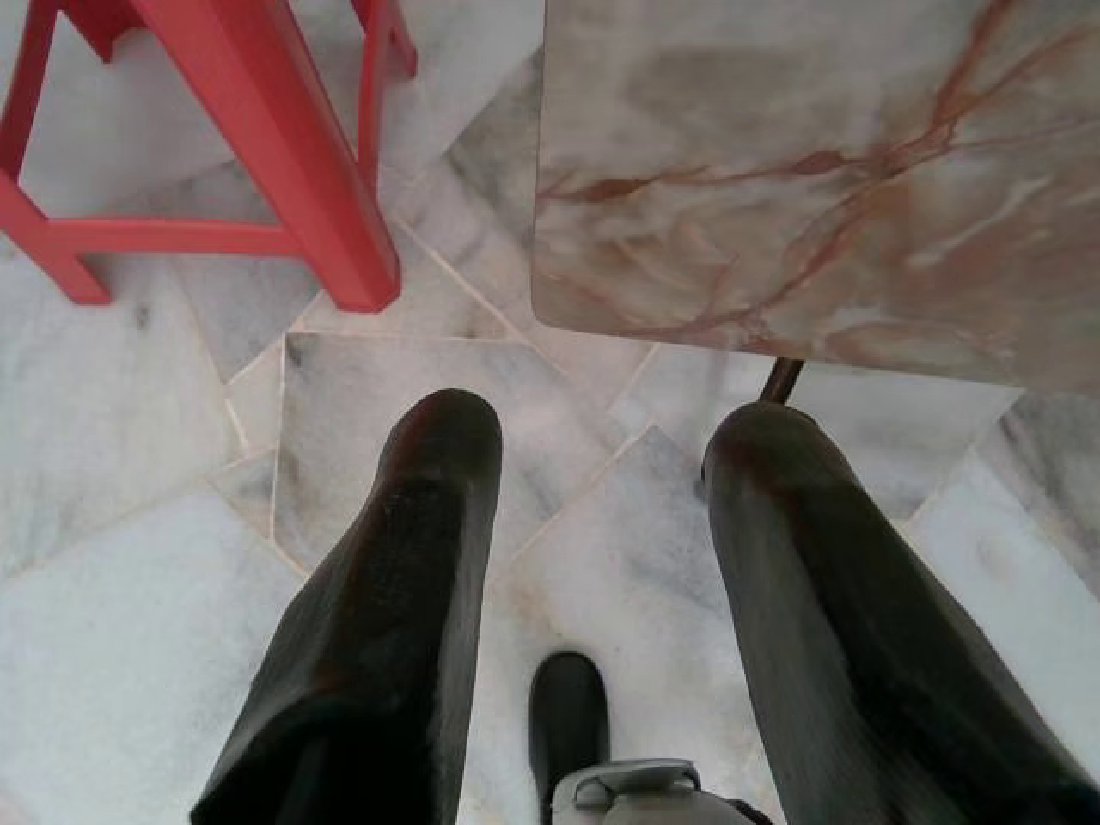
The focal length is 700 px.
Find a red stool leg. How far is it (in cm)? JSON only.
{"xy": [238, 50], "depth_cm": 41.5}
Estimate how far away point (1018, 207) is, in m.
0.295
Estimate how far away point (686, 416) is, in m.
0.709
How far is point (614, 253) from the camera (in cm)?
37.3
